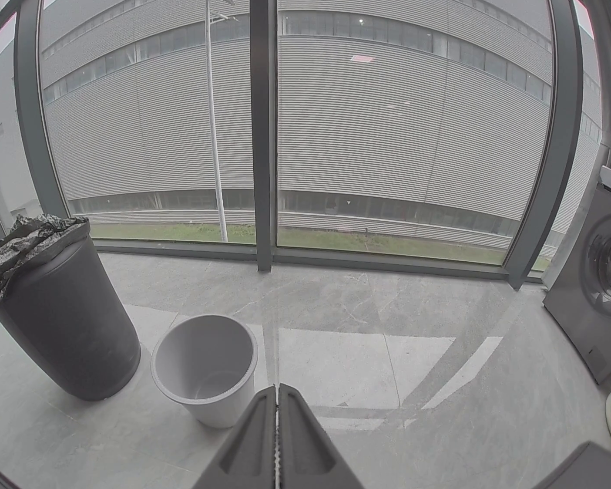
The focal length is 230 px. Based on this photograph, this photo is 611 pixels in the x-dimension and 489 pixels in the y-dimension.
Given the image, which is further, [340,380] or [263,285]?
[263,285]

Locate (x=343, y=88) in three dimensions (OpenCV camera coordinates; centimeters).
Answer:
(16.0, -60.1, 78.8)

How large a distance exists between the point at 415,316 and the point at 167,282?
3.638 feet

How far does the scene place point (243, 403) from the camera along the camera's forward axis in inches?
15.59

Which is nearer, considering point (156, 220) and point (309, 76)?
point (309, 76)

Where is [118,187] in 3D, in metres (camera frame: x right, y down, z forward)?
(-1.026, -0.347, 0.985)

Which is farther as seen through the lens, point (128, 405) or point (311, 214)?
point (311, 214)

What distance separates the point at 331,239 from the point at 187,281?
726mm

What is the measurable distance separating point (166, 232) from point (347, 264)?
100.9 centimetres

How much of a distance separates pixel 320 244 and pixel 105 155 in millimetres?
1262

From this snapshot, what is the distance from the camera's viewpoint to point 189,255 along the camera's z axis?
3.656 feet

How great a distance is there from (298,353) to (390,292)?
0.518m

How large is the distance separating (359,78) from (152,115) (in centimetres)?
89.6

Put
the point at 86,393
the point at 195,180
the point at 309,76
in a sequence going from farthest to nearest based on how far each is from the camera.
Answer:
the point at 195,180 → the point at 309,76 → the point at 86,393

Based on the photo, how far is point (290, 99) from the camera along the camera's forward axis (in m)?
0.810

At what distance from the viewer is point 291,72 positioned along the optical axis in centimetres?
75.8

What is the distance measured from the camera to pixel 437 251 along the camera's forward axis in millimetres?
1144

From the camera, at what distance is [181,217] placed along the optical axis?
1.089 m

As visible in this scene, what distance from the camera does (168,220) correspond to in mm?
1095

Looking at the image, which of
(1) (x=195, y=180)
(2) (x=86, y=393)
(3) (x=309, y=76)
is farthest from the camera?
(1) (x=195, y=180)

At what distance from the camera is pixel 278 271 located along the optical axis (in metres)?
1.049

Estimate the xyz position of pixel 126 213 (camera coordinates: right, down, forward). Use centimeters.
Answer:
(-103.1, -21.0, 106.6)

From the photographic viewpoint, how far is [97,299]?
390 mm
